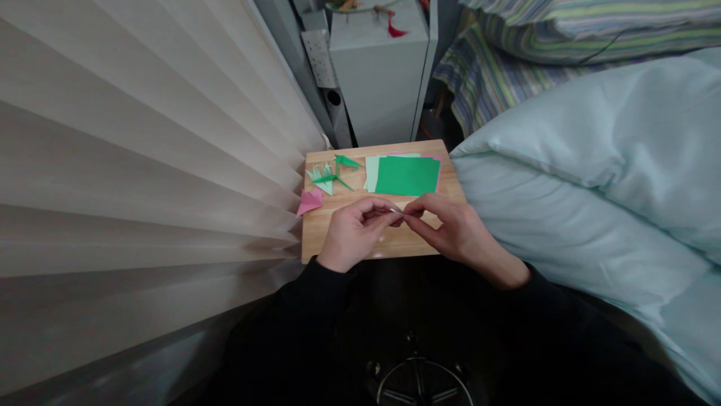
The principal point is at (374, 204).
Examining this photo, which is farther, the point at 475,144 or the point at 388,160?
the point at 388,160

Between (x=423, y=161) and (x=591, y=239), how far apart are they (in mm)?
372

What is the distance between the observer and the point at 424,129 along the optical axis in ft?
3.29

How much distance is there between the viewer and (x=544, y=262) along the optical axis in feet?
1.05

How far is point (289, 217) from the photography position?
438 millimetres

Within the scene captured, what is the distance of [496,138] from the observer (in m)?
0.35

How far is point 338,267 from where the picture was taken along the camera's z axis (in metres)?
0.20

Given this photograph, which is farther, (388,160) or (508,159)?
(388,160)

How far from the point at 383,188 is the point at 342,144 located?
555 millimetres

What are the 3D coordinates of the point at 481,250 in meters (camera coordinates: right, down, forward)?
(0.111, 0.063, 0.186)

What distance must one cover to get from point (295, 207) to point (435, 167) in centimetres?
39.2

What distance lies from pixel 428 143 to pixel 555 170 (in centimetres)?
29.3

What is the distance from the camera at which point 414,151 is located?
0.50m

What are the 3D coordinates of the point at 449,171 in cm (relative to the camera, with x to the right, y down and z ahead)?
(19.8, -11.7, 46.7)

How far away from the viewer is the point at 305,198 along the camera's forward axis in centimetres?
44.0

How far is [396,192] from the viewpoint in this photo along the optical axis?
451mm

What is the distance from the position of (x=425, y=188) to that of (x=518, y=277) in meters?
0.31

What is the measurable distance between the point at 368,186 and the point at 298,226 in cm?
22.8

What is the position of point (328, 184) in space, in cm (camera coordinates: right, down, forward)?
(-12.2, -7.2, 47.5)

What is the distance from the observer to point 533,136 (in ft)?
1.03
